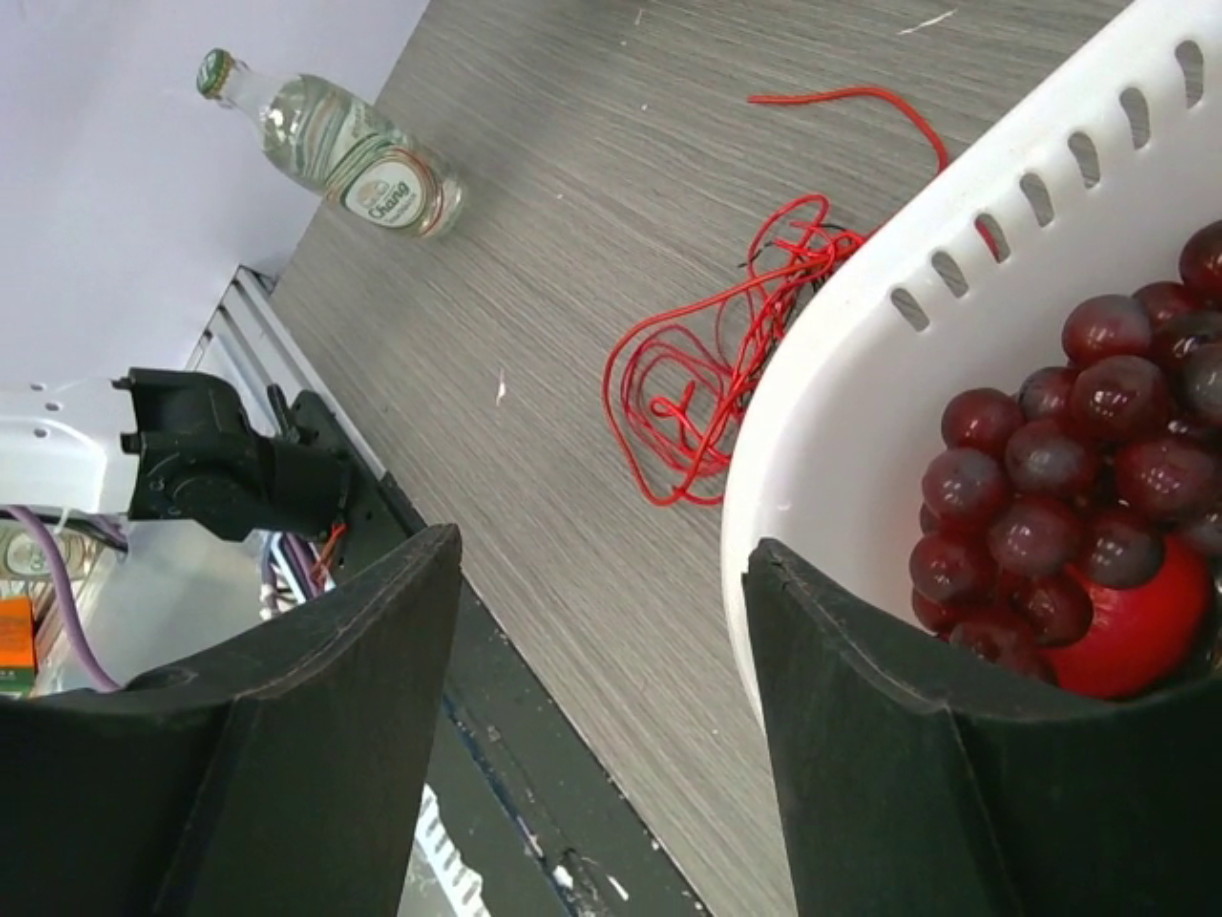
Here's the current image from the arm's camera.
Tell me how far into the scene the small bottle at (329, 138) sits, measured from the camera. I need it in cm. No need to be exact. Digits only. 44
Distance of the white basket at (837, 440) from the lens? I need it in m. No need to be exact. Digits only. 0.19
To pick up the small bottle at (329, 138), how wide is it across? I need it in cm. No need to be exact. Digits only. 6
